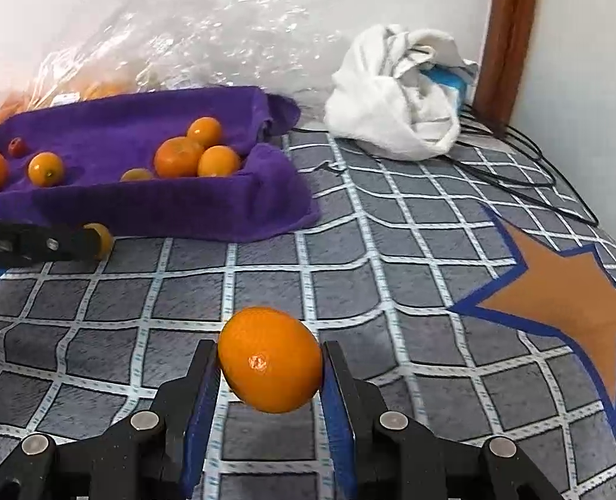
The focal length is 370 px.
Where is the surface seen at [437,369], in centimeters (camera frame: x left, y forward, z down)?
(-6.2, 16.0, 5.5)

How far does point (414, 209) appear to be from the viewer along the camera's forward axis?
26.8 cm

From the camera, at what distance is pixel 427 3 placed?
0.45 m

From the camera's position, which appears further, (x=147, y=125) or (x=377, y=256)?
(x=147, y=125)

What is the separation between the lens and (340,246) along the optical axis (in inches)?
9.08

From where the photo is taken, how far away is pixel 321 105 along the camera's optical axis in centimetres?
42.5

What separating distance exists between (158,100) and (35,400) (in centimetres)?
34.0

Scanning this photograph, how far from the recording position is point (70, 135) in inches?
13.86

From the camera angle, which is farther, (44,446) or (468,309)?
(468,309)

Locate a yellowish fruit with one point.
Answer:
(103,236)

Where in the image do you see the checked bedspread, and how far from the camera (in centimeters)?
[382, 269], 20.8 centimeters

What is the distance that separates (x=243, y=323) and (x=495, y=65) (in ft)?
1.95

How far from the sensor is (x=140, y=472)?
0.188 ft

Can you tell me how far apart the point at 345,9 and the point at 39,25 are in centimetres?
46.8

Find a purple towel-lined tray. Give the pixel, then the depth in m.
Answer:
[165, 216], 0.226 m

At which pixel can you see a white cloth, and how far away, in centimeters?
(392, 95), 30.1 centimeters

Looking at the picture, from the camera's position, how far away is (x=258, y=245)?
0.23 m

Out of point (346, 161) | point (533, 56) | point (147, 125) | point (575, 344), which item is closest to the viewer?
point (575, 344)

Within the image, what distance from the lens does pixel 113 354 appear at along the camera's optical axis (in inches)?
6.37

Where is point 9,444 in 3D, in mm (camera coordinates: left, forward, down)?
(135, 110, 91)

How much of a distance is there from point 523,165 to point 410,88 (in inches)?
6.24
